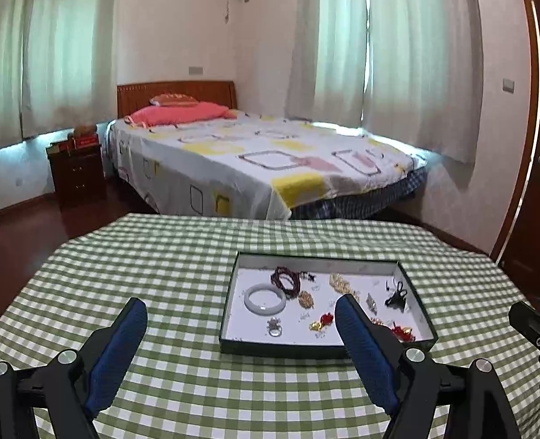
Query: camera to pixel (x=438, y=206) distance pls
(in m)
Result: 1.667
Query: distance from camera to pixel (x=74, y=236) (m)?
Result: 1.421
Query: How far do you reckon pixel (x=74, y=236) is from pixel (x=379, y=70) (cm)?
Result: 238.6
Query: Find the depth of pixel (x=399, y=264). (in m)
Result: 0.499
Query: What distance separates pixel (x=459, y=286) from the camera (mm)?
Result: 492
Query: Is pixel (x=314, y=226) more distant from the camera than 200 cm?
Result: no
